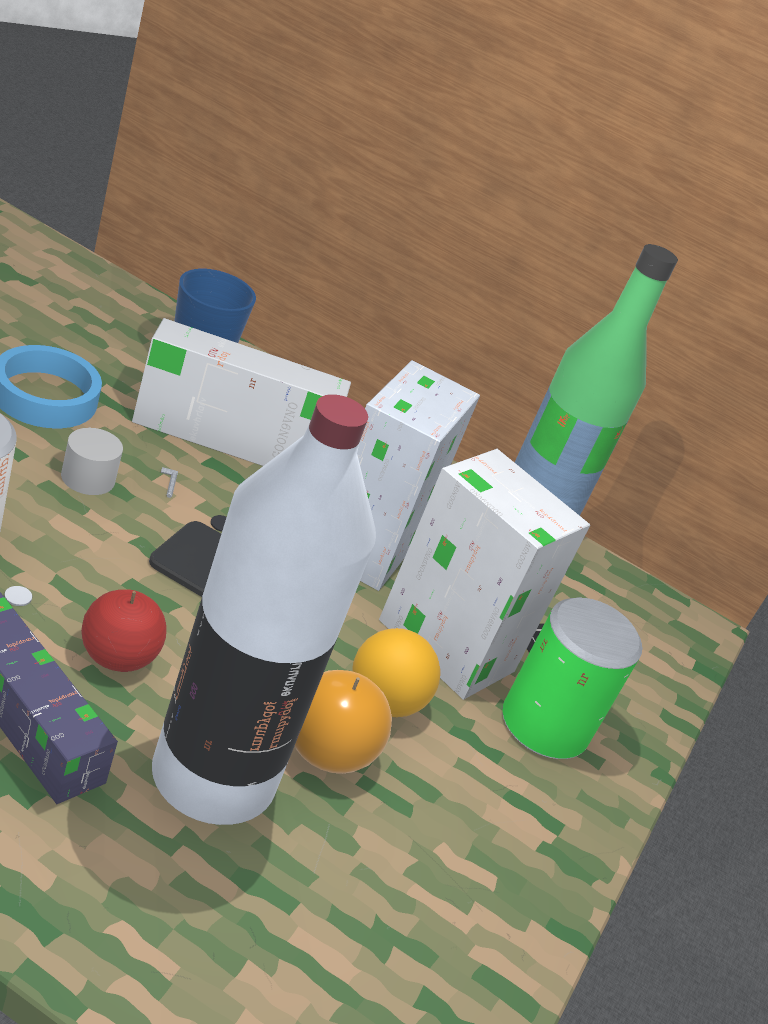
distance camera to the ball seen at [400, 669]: 96.6 centimeters
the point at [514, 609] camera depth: 100.0 centimeters
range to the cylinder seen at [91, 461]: 108.2 centimeters
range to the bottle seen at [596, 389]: 112.7 centimeters
